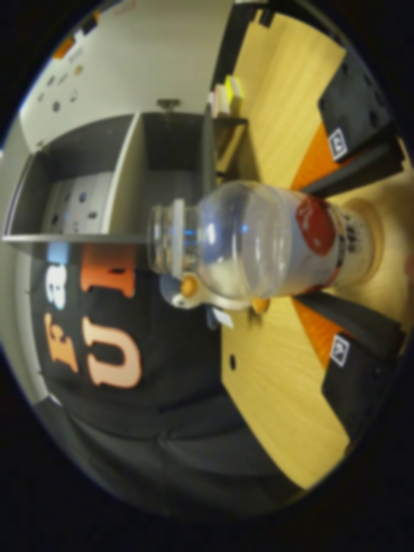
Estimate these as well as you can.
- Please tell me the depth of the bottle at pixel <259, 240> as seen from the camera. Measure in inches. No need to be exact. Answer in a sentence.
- The depth is 3 inches.
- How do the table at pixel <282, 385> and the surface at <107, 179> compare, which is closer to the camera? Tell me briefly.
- The table at pixel <282, 385>.
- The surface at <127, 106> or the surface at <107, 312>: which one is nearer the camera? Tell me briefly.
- the surface at <127, 106>
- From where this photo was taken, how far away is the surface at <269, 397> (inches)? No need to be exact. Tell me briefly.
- Looks like 12 inches.
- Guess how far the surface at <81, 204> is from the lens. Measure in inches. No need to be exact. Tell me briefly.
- About 20 inches.
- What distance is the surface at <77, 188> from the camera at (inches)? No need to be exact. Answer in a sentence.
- I'd say 20 inches.
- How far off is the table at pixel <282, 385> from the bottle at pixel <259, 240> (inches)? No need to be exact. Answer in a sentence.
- I get 13 inches.
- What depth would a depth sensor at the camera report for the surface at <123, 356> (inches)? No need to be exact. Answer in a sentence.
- It's about 25 inches away.
